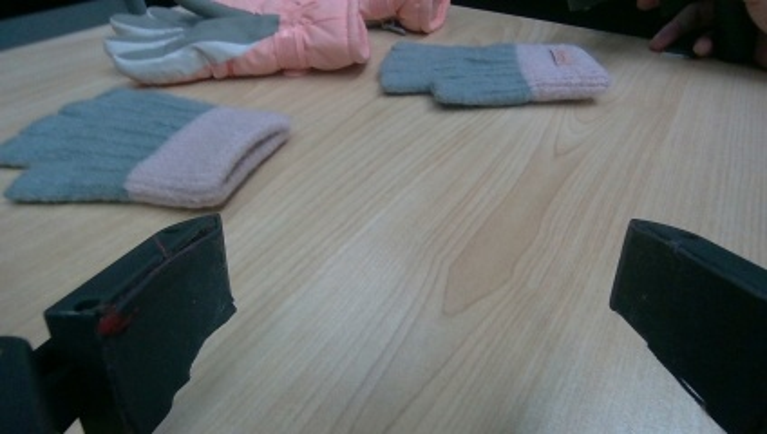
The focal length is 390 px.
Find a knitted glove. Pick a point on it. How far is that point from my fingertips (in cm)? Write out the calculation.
Where the fingertips would meet: at (419, 239), depth ~ 11.2 cm
Knitted glove: at (501, 75), depth ~ 27.0 cm
Forward = object depth - fingertip depth = 27.0 - 11.2 = 15.8 cm
Right of the fingertips ~ 7.3 cm
Down from the fingertips ~ -10.5 cm
Total distance = sqrt(forward**2 + right**2 + down**2) = sqrt(15.8**2 + 7.3**2 + (-10.5)**2) = 20.3 cm
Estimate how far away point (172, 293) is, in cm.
6.9
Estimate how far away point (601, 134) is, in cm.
23.7
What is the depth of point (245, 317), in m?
0.14
